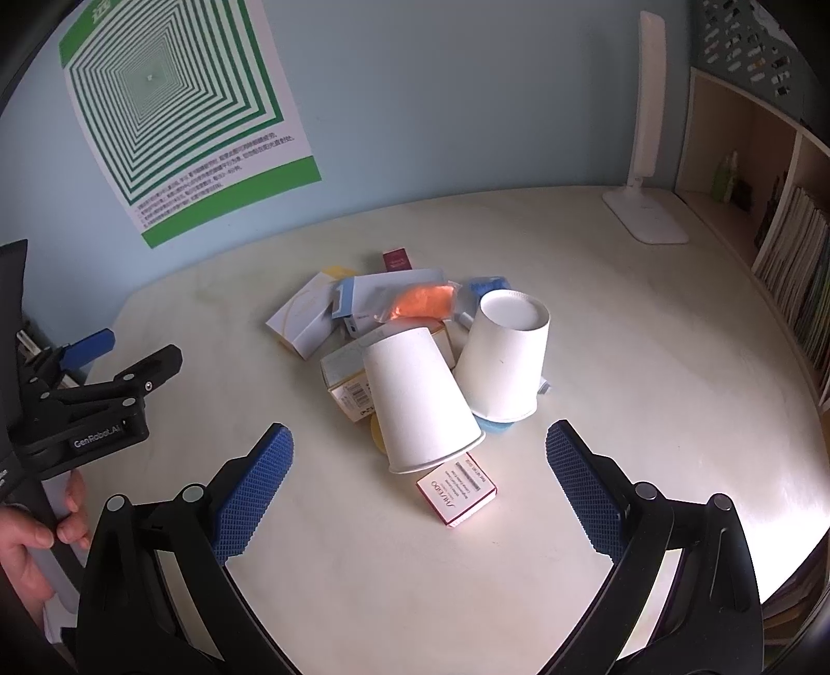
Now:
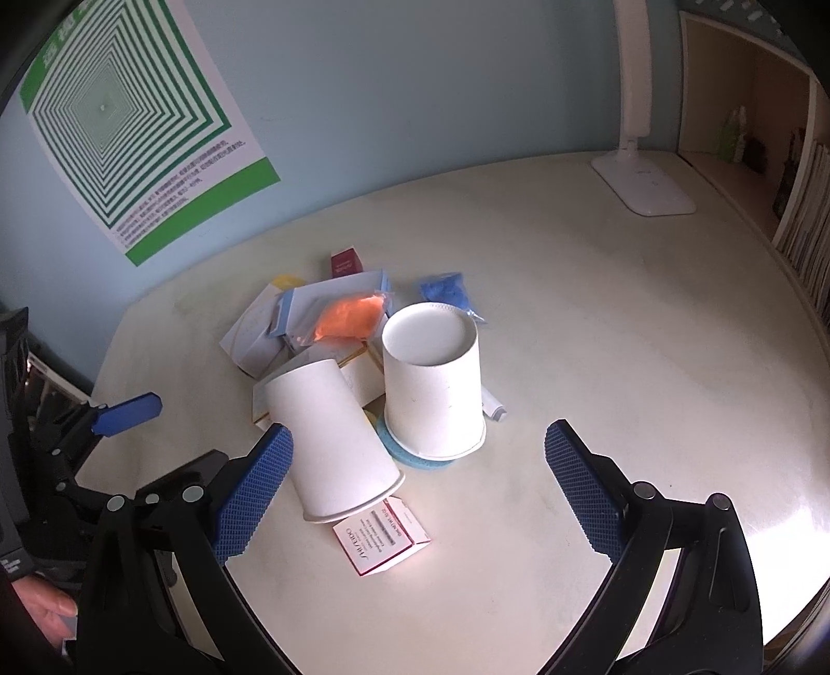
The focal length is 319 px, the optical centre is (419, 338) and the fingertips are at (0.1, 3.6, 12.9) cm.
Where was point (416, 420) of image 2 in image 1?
[494, 383]
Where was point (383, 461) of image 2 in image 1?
[467, 417]
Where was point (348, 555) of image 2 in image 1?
[433, 505]
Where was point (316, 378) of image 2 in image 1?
[414, 343]
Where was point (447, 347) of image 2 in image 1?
[531, 320]
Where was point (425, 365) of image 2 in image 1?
[522, 330]
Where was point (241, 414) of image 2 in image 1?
[292, 390]
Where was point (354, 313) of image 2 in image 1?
[433, 298]
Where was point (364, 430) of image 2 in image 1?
[454, 389]
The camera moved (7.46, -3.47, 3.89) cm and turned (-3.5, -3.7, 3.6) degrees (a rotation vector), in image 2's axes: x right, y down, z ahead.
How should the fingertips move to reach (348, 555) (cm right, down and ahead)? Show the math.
Match in image 1: (433, 505)
Lens distortion: too large to triangulate
Estimated depth ≈ 16.3 cm
Right of the camera ≈ -4.5 cm
Down from the camera ≈ 13.6 cm
From the fingertips = (right, down, depth) - fingertips = (-4.5, 13.6, 16.3) - (0.1, 3.6, 12.9) = (-4.6, 10.0, 3.4) cm
Would the fingertips close on that exact spot? no
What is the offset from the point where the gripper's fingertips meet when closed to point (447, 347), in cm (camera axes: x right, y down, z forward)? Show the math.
Match in image 1: (531, 320)
Lens distortion: small
With the camera's turn undone = (531, 320) rotated by (3.5, 3.7, -3.6) degrees = (553, 292)
Parallax in x = 553 - 447 = 106 px
Pixels from centre = 553 - 419 = 134 px
Depth = (focal length * move right - pixels from centre * move ahead) / parallax = (319 * 7.46 - 134 * 3.89) / 106 = (2379.74 - 521.26) / 106 = 1858.48 / 106 = 17.5 cm
Right of the camera = (x - centre x) * depth / focal length = (447 - 419) * 17.5 / 319 = 1.5 cm
Down from the camera = (y - centre y) * depth / focal length = (347 - 338) * 17.5 / 319 = 0.5 cm
From the fingertips = (right, down, depth) - fingertips = (1.5, 0.5, 17.5) - (0.1, 3.6, 12.9) = (1.4, -3.1, 4.6) cm
Would the fingertips close on that exact spot? no
